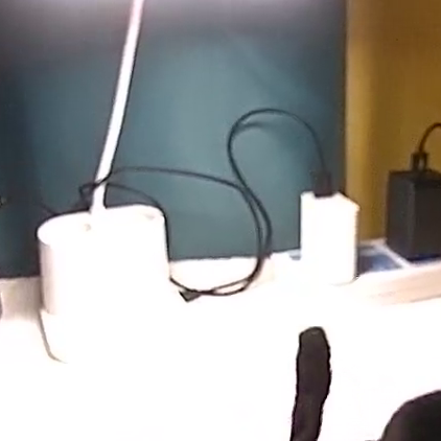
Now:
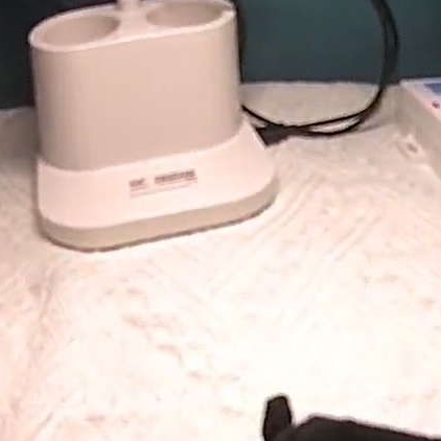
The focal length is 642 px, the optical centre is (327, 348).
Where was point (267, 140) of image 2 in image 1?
[186, 299]
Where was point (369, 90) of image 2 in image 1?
[251, 262]
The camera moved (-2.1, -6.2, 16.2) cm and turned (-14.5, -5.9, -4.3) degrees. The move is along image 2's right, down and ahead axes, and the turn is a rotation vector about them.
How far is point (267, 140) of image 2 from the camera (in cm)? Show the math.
In image 1: (186, 299)
Lens distortion: too large to triangulate
Estimated depth ≈ 29.3 cm
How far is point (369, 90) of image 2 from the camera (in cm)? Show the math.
In image 1: (251, 262)
Lens distortion: too large to triangulate
Estimated depth ≈ 32.8 cm
